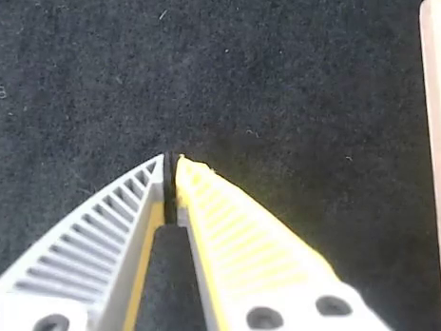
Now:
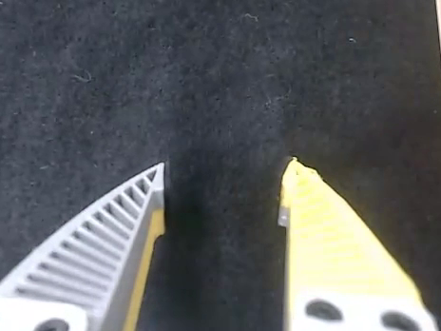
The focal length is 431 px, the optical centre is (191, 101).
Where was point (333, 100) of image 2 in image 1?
[330, 218]
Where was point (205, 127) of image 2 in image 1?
hidden
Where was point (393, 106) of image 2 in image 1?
[388, 225]
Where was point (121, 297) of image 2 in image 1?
on the gripper
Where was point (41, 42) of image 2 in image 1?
[48, 153]
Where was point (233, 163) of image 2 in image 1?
hidden
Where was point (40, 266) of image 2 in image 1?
on the gripper
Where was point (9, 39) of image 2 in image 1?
[18, 149]
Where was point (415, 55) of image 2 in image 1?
[409, 175]
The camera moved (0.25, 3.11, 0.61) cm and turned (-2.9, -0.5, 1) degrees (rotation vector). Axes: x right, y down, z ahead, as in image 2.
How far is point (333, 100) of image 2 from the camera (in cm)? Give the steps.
Match in image 1: (330, 218)
Lens distortion: small
Corrected for the turn = (330, 218) rotated by (2.9, 0.5, -1) degrees = (334, 193)
Disparity in y = 193 − 100 = 93 px
Pixels from centre = 193 − 101 = 92 px
Depth = (focal length × move down − pixels from centre × move ahead) / disparity = (431 × 3.11 − 92 × 0.61) / 93 = (1340.41 − 56.12) / 93 = 1284.29 / 93 = 13.8 cm
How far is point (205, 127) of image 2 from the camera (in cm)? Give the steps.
Match in image 1: hidden, so can't triangulate
Depth by eye ≈ 14.1 cm
